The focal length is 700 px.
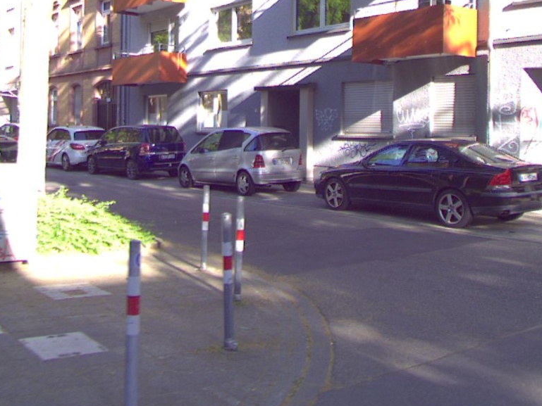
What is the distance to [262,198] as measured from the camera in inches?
623

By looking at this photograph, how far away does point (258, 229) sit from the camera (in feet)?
38.4

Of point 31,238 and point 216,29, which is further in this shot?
point 216,29

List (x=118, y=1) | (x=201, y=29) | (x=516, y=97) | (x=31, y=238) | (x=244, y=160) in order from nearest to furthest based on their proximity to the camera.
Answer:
(x=31, y=238) → (x=516, y=97) → (x=244, y=160) → (x=201, y=29) → (x=118, y=1)

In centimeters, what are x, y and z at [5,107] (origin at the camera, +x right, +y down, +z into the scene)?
(-1595, -546, 4045)

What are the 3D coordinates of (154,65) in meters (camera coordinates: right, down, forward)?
(-4.09, -4.64, 23.92)

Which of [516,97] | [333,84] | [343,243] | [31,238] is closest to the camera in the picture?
[31,238]

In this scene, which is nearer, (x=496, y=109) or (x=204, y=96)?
(x=496, y=109)

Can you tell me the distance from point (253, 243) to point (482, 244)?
3248 millimetres

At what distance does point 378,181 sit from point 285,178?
3.83 meters

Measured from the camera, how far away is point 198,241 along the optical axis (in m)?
10.5

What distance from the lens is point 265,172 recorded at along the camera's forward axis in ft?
54.2

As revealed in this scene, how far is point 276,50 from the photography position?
815 inches

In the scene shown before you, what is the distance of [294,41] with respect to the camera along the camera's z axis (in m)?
20.1

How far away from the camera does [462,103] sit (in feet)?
52.8

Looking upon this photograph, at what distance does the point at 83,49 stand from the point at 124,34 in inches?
159

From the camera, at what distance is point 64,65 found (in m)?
32.8

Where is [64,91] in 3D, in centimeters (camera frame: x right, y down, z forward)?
(-1004, -517, 3288)

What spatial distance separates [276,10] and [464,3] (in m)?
6.99

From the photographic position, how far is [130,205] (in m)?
14.8

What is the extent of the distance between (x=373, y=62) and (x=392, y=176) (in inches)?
221

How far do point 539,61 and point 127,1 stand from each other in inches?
625

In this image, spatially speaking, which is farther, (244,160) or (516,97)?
(244,160)
